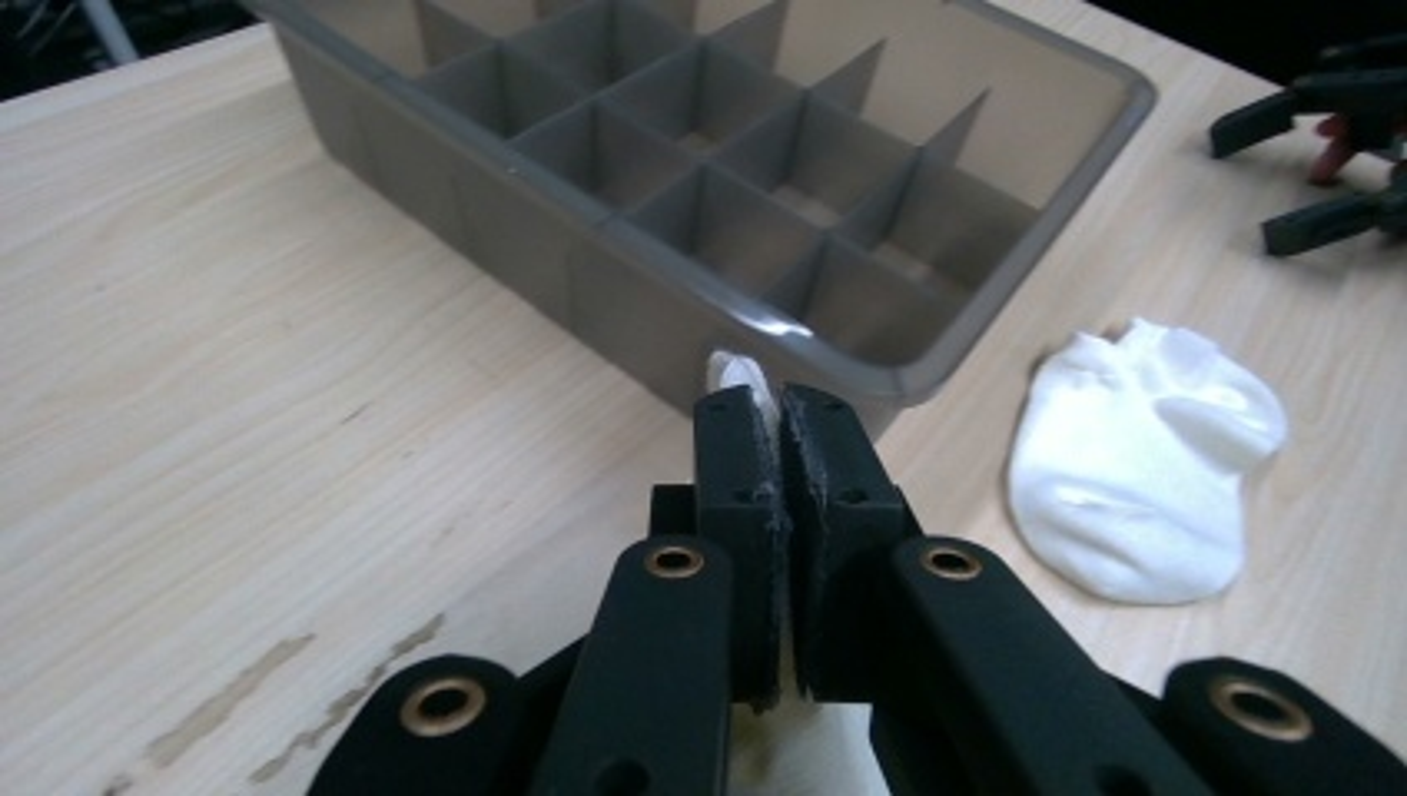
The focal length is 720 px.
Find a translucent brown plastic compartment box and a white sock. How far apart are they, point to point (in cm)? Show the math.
Translucent brown plastic compartment box: at (681, 170), depth ≈ 29.0 cm
White sock: at (1149, 422), depth ≈ 29.3 cm
Gap in the image plane ≈ 21.6 cm
Depth gap = 29.3 − 29.0 = 0.3 cm
Total distance = √(gap in the image plane² + depth gap²) = √(21.6² + 0.3²) = 21.6 cm
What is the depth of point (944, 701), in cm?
6.0
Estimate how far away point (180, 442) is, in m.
0.238
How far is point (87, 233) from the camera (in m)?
0.286
